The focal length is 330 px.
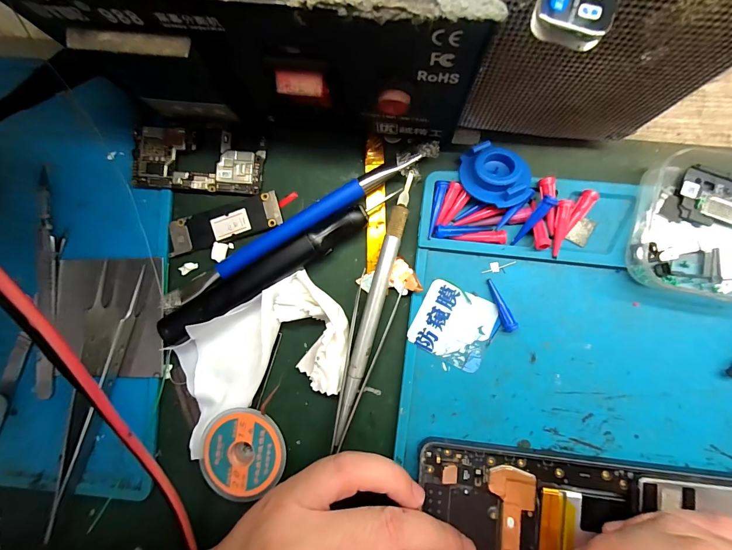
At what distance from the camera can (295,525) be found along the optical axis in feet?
0.441

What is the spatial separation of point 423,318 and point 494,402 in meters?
0.055

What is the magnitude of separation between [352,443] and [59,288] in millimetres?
187

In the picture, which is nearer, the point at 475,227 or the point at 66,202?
the point at 475,227

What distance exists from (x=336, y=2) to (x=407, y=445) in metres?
0.184

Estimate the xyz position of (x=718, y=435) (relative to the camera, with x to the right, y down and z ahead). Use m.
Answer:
(0.167, 0.076, 0.154)

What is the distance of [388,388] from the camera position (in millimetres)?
175

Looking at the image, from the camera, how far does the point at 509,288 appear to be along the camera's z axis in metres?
0.167

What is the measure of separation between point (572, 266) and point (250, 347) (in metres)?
0.172

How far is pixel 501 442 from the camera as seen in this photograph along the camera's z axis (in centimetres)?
16.4

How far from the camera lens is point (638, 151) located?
165 mm

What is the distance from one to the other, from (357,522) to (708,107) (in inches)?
10.12

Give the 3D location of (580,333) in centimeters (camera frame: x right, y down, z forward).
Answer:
(10.7, 2.9, 16.2)

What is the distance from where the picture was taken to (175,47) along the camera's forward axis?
11.3 centimetres

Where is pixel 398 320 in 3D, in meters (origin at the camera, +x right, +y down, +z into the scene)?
(0.017, 0.024, 0.176)

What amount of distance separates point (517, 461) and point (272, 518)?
11.6cm

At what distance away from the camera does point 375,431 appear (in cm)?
17.3

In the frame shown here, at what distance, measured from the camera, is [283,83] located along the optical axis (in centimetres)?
12.4

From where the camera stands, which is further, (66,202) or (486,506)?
(66,202)

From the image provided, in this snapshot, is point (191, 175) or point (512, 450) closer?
point (512, 450)

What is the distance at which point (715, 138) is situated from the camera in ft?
0.537
